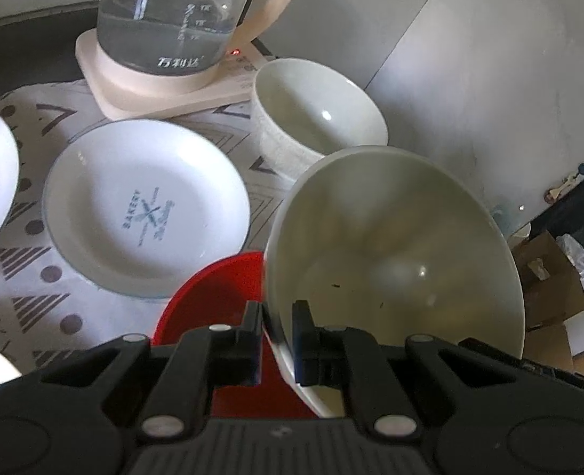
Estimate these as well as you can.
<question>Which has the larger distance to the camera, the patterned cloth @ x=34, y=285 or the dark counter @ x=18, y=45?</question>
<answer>That would be the dark counter.</answer>
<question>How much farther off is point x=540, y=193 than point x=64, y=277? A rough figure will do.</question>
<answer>544 mm, approximately.</answer>
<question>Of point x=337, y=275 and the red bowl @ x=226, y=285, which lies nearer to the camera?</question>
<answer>Point x=337, y=275, by the look of it.</answer>
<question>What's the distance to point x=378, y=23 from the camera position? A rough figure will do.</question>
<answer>809 mm, roughly.</answer>
